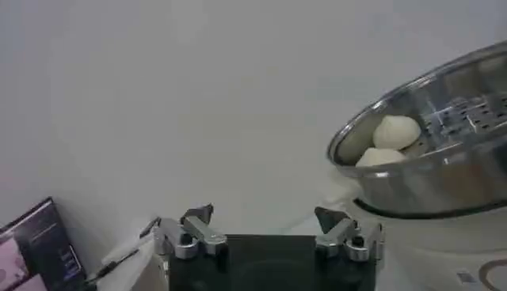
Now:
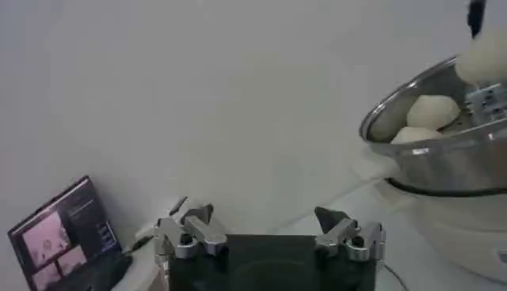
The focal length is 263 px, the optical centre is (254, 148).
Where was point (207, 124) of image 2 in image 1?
[233, 114]
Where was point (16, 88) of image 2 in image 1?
[50, 81]
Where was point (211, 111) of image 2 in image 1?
[237, 101]
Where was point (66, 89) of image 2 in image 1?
[97, 82]
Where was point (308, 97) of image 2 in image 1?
[335, 85]
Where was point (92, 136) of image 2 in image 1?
[121, 127]
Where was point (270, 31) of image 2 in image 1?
[296, 18]
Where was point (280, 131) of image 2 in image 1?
[306, 120]
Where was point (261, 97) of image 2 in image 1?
[287, 86]
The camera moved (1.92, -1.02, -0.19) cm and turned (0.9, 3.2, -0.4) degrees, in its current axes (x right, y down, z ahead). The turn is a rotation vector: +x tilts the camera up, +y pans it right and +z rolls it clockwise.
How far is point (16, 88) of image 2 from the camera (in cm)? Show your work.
Match in image 1: (50, 81)
Lens distortion: small
Corrected for the turn = (50, 81) rotated by (-0.9, -3.2, 0.4) degrees = (27, 81)
Shift in x = 27 - 16 = 11 px
Pixels from centre = 27 - 254 = -227 px
Depth = (focal length · move right - pixels from centre · move ahead) / shift = (263 · 1.92 - (-227) · (-0.19)) / 11 = (504.96 - 43.13) / 11 = 461.83 / 11 = 42.0 cm
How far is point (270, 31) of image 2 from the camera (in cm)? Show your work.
Match in image 1: (296, 18)
Lens distortion: small
Corrected for the turn = (296, 18) rotated by (-0.9, -3.2, 0.4) degrees = (282, 24)
Shift in x = 282 - 270 = 12 px
Pixels from centre = 282 - 254 = 28 px
Depth = (focal length · move right - pixels from centre · move ahead) / shift = (263 · 1.92 - 28 · (-0.19)) / 12 = (504.96 - (-5.32)) / 12 = 510.28 / 12 = 42.5 cm
